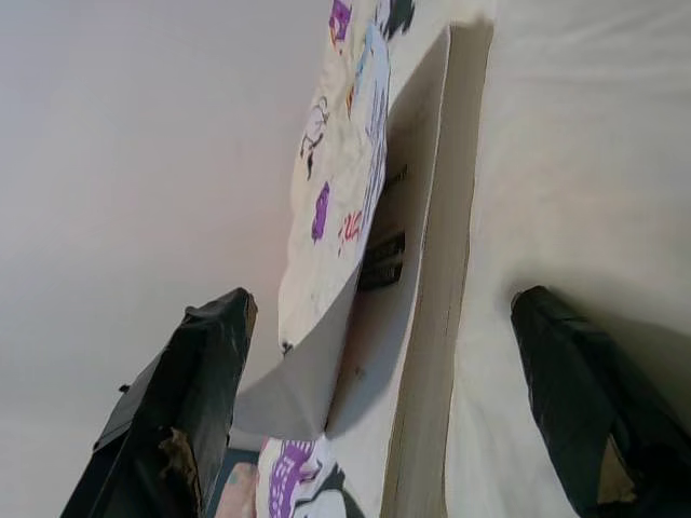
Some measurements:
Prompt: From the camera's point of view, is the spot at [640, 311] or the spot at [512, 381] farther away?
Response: spot at [512, 381]

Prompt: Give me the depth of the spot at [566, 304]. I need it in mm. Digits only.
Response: 97

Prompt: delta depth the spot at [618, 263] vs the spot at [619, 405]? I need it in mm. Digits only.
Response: 27

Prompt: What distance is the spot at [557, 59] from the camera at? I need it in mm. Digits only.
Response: 122

